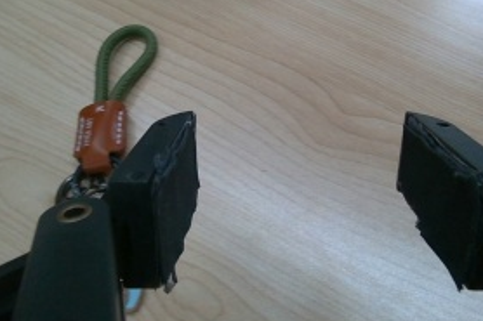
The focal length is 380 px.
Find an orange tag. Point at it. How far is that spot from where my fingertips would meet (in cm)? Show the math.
Where the fingertips would meet: at (296, 139), depth: about 11.2 cm
Orange tag: at (103, 117), depth: about 19.9 cm
Forward = object depth - fingertip depth = 19.9 - 11.2 = 8.7 cm
Right of the fingertips: about -9.5 cm
Down from the fingertips: about -0.7 cm
Straight-line distance = sqrt(forward^2 + right^2 + down^2) = sqrt(8.7^2 + (-9.5)^2 + (-0.7)^2) = 12.9 cm
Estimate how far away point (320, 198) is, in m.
0.186
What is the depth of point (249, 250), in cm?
17.3
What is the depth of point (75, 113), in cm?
21.6
